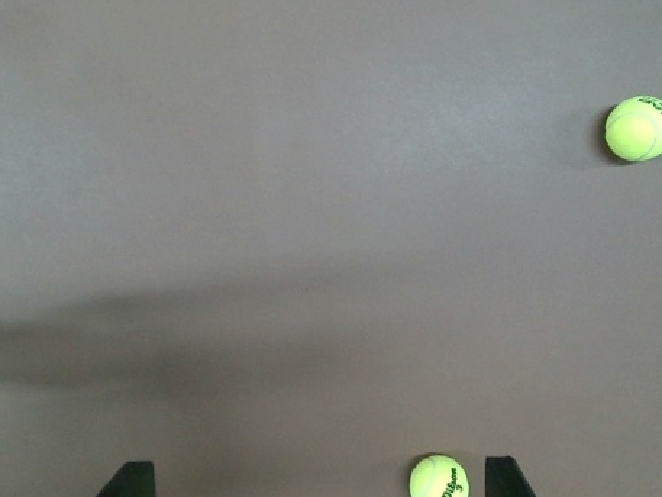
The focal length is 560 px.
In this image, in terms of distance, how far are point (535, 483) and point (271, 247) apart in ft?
1.406

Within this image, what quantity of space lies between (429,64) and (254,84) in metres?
0.197

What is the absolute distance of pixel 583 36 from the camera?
23.61 inches

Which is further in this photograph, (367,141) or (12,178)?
(12,178)

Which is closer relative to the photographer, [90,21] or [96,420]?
[90,21]

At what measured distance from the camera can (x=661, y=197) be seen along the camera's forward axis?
2.003 feet

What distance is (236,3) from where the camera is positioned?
0.630 m

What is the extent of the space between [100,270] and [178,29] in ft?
0.961

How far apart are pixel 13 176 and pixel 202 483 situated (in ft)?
1.426

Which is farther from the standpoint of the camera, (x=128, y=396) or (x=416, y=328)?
(x=128, y=396)

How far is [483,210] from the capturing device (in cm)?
63.1

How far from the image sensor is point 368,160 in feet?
2.087

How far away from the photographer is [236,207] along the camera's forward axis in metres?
0.656

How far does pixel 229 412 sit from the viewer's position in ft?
2.249

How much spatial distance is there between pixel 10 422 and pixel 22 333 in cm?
11.7

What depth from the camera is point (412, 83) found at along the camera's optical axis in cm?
62.2

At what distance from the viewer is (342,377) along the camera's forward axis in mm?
668

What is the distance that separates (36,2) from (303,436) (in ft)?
1.933

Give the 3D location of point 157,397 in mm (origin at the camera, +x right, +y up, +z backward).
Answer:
(-212, -183, -692)

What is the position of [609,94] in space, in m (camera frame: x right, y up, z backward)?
(0.306, 0.169, -0.604)

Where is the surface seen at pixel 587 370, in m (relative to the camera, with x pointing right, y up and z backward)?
(0.302, -0.143, -0.640)
